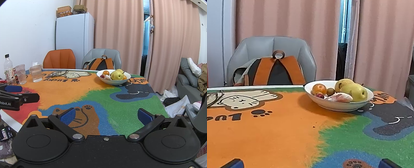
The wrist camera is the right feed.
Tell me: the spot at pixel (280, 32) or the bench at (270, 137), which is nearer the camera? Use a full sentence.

Comparing how far the spot at pixel (280, 32) and the bench at (270, 137) are from the camera, the nearer is the bench at (270, 137).

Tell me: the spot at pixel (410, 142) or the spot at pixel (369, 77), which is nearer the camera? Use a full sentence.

Comparing how far the spot at pixel (410, 142) and the spot at pixel (369, 77) are from the camera, the nearer is the spot at pixel (410, 142).

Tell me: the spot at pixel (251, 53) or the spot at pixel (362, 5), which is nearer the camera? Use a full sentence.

Comparing how far the spot at pixel (251, 53) and the spot at pixel (362, 5) are from the camera, the nearer is the spot at pixel (251, 53).

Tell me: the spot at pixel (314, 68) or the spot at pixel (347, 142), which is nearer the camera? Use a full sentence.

Comparing how far the spot at pixel (314, 68) and the spot at pixel (347, 142) are from the camera, the nearer is the spot at pixel (347, 142).

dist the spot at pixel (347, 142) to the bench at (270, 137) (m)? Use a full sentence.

Taking depth into account, the spot at pixel (347, 142) and the bench at (270, 137) are 0.156 m apart.

